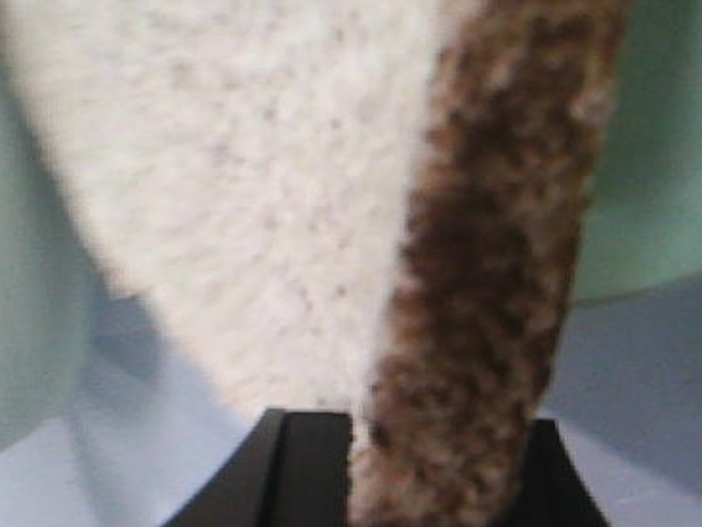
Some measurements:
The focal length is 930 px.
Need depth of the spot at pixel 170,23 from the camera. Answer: about 13.9 centimeters
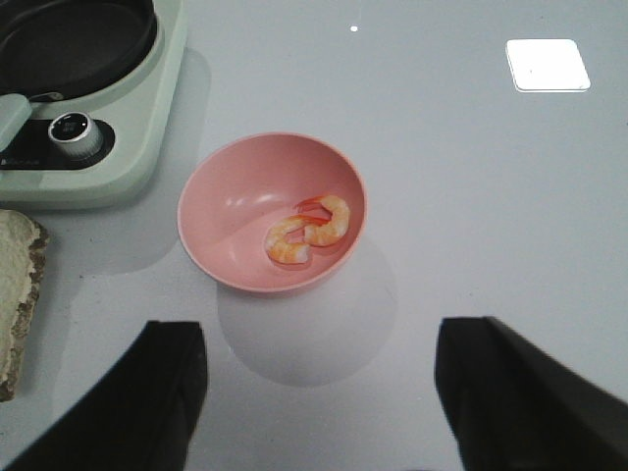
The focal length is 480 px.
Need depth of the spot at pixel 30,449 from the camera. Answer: about 7.1 centimeters
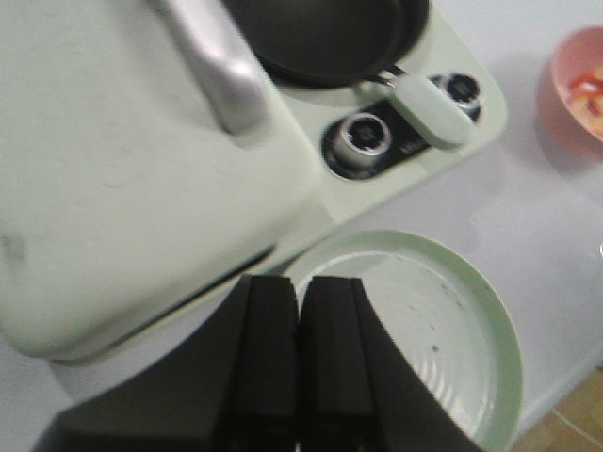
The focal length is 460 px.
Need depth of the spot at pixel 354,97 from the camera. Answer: about 33.4 centimeters
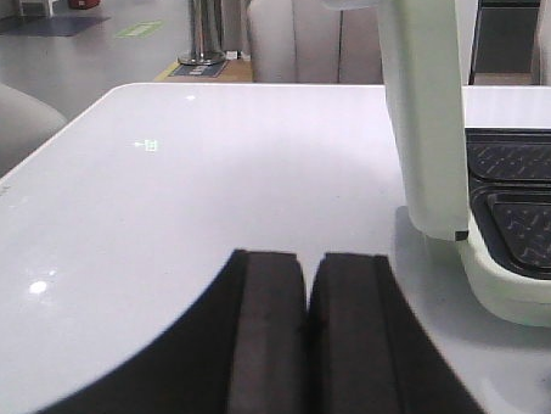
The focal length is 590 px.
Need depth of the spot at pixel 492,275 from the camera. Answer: about 34.8 centimeters
